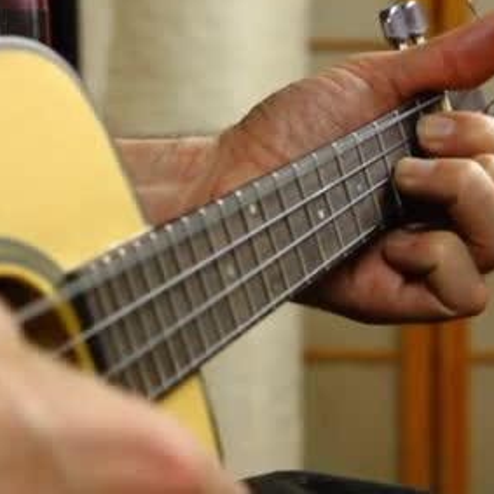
The camera is separated from the guitar fretboard by 34.3 inches.
From the lens, the spot at pixel 311,121 is about 43.8 inches away.
The distance separating the spot at pixel 353,295 and the guitar fretboard located at 236,257 is roughly 10.5 inches.
From where the picture was taken, the spot at pixel 177,285 is about 32.3 inches away.
The estimated distance from the spot at pixel 311,121 to the spot at pixel 447,68 is 2.9 inches.
The estimated depth of the spot at pixel 353,295 from the camera is 44.5 inches.
